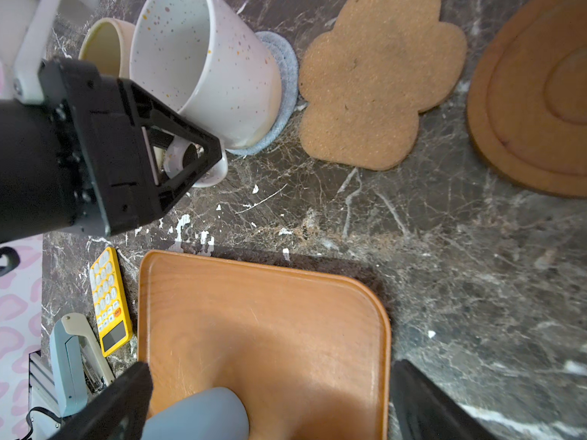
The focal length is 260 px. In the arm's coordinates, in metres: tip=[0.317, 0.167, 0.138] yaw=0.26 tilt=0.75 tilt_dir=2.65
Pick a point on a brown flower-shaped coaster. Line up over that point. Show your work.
Brown flower-shaped coaster: pixel (372, 90)
Spot straight below the gripper: (357, 300)
Gap right in the image ≈ 0.014 m
Gap up in the image ≈ 0.147 m
Image right, in the arm's axes = (cos(yaw), sin(yaw)) = (cos(0.26), sin(0.26)) = (0.966, 0.257)
Image up, in the arm's axes = (-sin(yaw), cos(yaw)) = (-0.257, 0.966)
Move = gap right × image right + gap up × image up = 0.014 × (0.966, 0.257) + 0.147 × (-0.257, 0.966) = (-0.024, 0.146) m
Target = tip + move = (0.317, 0.167) + (-0.024, 0.146) = (0.293, 0.313) m
Length of the move = √((-0.024)² + 0.146²) = 0.148 m
Lined up before moving (within 0.02 m)? 0.148 ≥ 0.02, so no
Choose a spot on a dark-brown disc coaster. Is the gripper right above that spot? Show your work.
Dark-brown disc coaster: pixel (558, 99)
Spot straight below the gripper: (357, 300)
Gap right in the image ≈ 0.108 m
Gap up in the image ≈ 0.115 m
Image right, in the arm's axes = (cos(yaw), sin(yaw)) = (cos(0.26), sin(0.26)) = (0.966, 0.257)
Image up, in the arm's axes = (-sin(yaw), cos(yaw)) = (-0.257, 0.966)
Move = gap right × image right + gap up × image up = 0.108 × (0.966, 0.257) + 0.115 × (-0.257, 0.966) = (0.075, 0.139) m
Target = tip + move = (0.317, 0.167) + (0.075, 0.139) = (0.392, 0.306) m
Length of the move = √(0.075² + 0.139²) = 0.158 m
Lined up (within 0.02 m)? 0.158 ≥ 0.02, so no
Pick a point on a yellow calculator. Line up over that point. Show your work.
Yellow calculator: pixel (109, 301)
Spot straight below the gripper: (357, 300)
Gap right in the image ≈ -0.358 m
Gap up in the image ≈ -0.043 m
Image right, in the arm's axes = (cos(yaw), sin(yaw)) = (cos(0.26), sin(0.26)) = (0.966, 0.257)
Image up, in the arm's axes = (-sin(yaw), cos(yaw)) = (-0.257, 0.966)
Move = gap right × image right + gap up × image up = -0.358 × (0.966, 0.257) + (-0.043) × (-0.257, 0.966) = (-0.335, -0.134) m
Target = tip + move = (0.317, 0.167) + (-0.335, -0.134) = (-0.018, 0.033) m
Length of the move = √((-0.335)² + (-0.134)²) = 0.361 m
Lined up before moving (within 0.02 m)? 0.361 ≥ 0.02, so no
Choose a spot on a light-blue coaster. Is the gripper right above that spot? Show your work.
Light-blue coaster: pixel (290, 85)
Spot straight below the gripper: (357, 300)
Gap right in the image ≈ -0.055 m
Gap up in the image ≈ 0.172 m
Image right, in the arm's axes = (cos(yaw), sin(yaw)) = (cos(0.26), sin(0.26)) = (0.966, 0.257)
Image up, in the arm's axes = (-sin(yaw), cos(yaw)) = (-0.257, 0.966)
Move = gap right × image right + gap up × image up = -0.055 × (0.966, 0.257) + 0.172 × (-0.257, 0.966) = (-0.097, 0.152) m
Target = tip + move = (0.317, 0.167) + (-0.097, 0.152) = (0.220, 0.319) m
Length of the move = √((-0.097)² + 0.152²) = 0.180 m
Lined up (within 0.02 m)? 0.180 ≥ 0.02, so no
